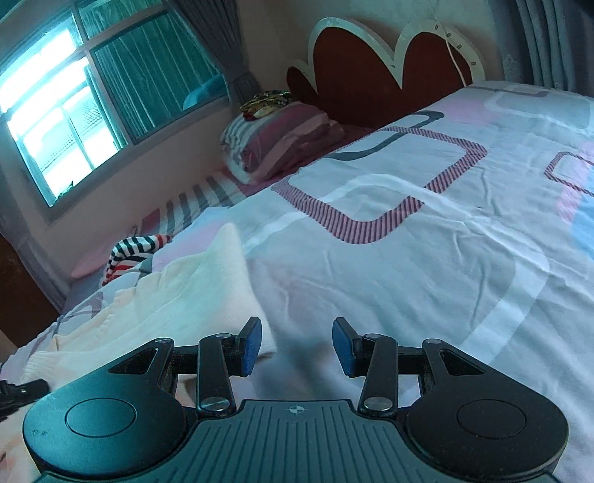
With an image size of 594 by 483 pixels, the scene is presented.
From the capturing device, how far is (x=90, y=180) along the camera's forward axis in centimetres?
144.4

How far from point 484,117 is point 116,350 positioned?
2.063 feet

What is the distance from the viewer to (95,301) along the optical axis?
35.3 centimetres

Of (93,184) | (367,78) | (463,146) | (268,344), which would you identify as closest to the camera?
(268,344)

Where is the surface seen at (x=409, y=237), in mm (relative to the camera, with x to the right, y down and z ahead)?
(95, -17, 221)

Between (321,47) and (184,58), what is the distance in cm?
101.1

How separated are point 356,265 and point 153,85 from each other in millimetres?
1993

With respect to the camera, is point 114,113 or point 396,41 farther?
point 114,113

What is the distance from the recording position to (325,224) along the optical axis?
0.282 meters

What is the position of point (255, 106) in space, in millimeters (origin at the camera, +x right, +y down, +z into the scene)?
(-225, -812, 1322)

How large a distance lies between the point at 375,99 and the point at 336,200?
1.063m

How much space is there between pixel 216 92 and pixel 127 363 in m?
2.067

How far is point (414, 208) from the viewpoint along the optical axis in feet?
0.810

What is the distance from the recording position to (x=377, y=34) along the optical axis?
2.693ft

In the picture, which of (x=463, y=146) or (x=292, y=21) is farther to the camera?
(x=292, y=21)

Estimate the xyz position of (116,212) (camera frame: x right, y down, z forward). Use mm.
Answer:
(-1234, -310, 1582)

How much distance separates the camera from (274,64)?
1.579 m

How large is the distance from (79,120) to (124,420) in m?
2.206

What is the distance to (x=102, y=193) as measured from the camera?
150.0cm

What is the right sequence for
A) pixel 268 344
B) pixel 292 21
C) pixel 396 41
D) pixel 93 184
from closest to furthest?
pixel 268 344, pixel 396 41, pixel 292 21, pixel 93 184

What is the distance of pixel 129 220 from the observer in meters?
1.645

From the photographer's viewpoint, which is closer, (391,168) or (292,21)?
(391,168)

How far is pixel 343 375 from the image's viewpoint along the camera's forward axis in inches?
6.00
